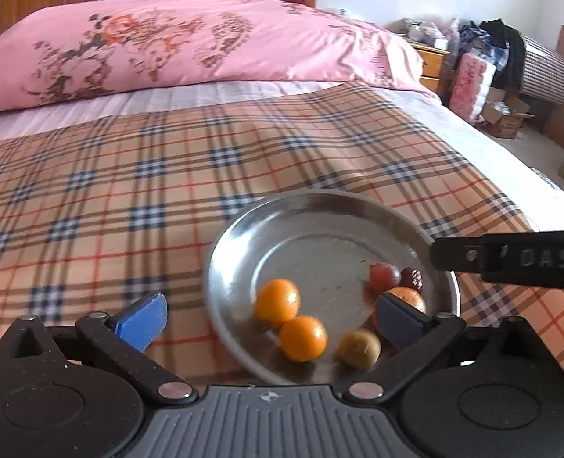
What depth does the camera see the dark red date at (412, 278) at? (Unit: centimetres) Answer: It's about 26.5 cm away.
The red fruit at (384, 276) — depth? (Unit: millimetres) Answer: 266 mm from the camera.
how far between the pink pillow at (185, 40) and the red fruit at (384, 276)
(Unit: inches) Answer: It comes to 27.9 in.
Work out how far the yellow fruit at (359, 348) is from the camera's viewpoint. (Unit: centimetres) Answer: Somewhere near 21.3 cm.
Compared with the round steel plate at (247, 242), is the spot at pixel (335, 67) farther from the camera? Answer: yes
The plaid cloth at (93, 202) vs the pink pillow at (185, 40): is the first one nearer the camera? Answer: yes
